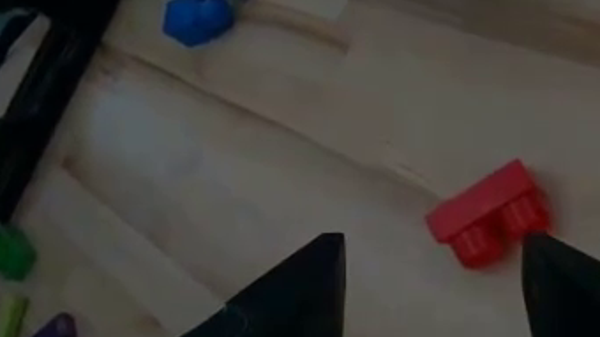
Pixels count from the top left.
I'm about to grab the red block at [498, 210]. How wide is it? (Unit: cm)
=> I'd say 5.8 cm.
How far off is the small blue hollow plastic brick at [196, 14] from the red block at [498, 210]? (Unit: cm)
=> Estimated: 33.4 cm.
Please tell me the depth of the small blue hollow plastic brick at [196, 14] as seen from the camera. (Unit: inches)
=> About 19.9 in.
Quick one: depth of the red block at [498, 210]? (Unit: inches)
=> 12.4 in or so.
